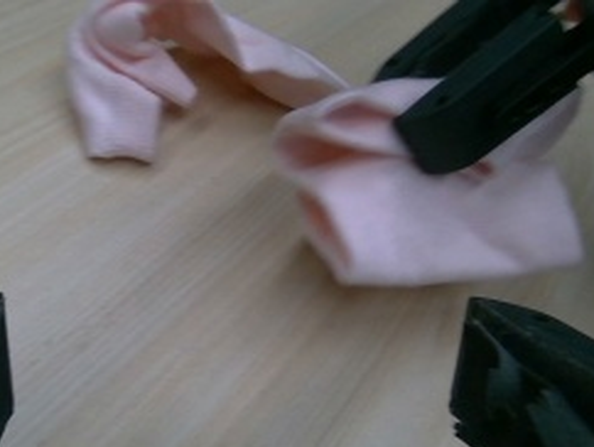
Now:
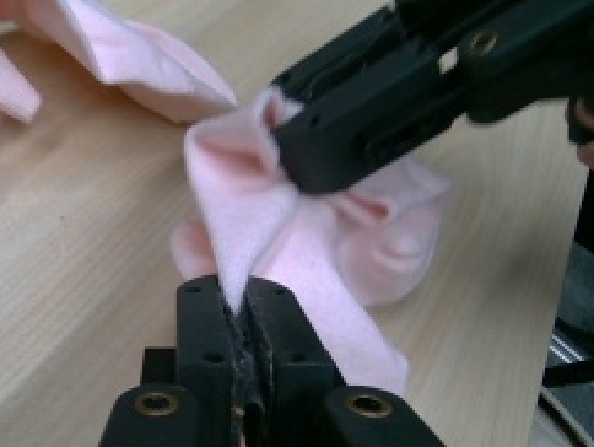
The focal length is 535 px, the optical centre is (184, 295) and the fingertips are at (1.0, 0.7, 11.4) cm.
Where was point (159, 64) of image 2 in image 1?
[290, 57]
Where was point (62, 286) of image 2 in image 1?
[216, 225]
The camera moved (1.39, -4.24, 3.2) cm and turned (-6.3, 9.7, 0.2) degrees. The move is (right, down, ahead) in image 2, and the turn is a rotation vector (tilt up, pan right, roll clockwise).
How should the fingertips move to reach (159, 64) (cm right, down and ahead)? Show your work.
In image 1: (290, 57)
Lens distortion: small
Corrected for the turn = (290, 57) rotated by (6.3, -9.7, -0.2) degrees = (200, -12)
Parallax in y = -12 - 64 = -76 px
Pixels from centre = -12 - 295 = -307 px
Depth = (focal length * move down - pixels from centre * move ahead) / parallax = (535 * (-4.24) - (-307) * 3.2) / (-76) = (-2268.4 - (-982.4)) / (-76) = -1286 / (-76) = 16.9 cm
Right of the camera = (x - centre x) * depth / focal length = (159 - 184) * 16.9 / 535 = -0.8 cm
Down from the camera = (y - centre y) * depth / focal length = (64 - 295) * 16.9 / 535 = -7.3 cm
From the fingertips = (right, down, depth) - fingertips = (-0.8, -7.3, 16.9) - (1.0, 0.7, 11.4) = (-1.8, -8.0, 5.5) cm
Between the fingers? no
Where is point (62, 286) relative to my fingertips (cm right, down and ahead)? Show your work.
In image 1: (216, 225)
Lens distortion: small
Corrected for the turn = (216, 225) rotated by (6.3, -9.7, -0.2) degrees = (124, 164)
Parallax in y = 164 - 286 = -122 px
Pixels from centre = 164 - 295 = -131 px
Depth = (focal length * move down - pixels from centre * move ahead) / parallax = (535 * (-4.24) - (-131) * 3.2) / (-122) = (-2268.4 - (-419.2)) / (-122) = -1849.2 / (-122) = 15.2 cm
Right of the camera = (x - centre x) * depth / focal length = (62 - 184) * 15.2 / 535 = -3.5 cm
Down from the camera = (y - centre y) * depth / focal length = (286 - 295) * 15.2 / 535 = -0.3 cm
From the fingertips = (right, down, depth) - fingertips = (-3.5, -0.3, 15.2) - (1.0, 0.7, 11.4) = (-4.5, -1.0, 3.8) cm
Between the fingers? no
